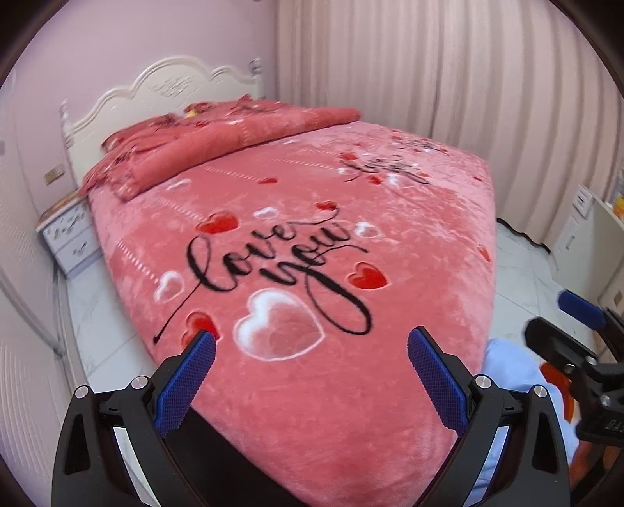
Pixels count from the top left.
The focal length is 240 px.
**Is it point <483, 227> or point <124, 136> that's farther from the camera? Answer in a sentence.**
Point <124, 136> is further.

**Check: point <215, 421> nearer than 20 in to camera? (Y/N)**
Y

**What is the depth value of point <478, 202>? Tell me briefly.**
Roughly 23.0 in from the viewpoint.

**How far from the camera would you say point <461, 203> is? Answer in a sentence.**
I'd estimate 21.9 in.

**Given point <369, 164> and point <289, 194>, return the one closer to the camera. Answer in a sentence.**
Pretty sure it's point <289, 194>.

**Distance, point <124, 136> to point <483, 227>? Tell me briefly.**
~76.9 in

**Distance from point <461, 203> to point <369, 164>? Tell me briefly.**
Roughly 13.2 in.

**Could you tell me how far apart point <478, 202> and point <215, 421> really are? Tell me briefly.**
Straight line: 32.0 in.

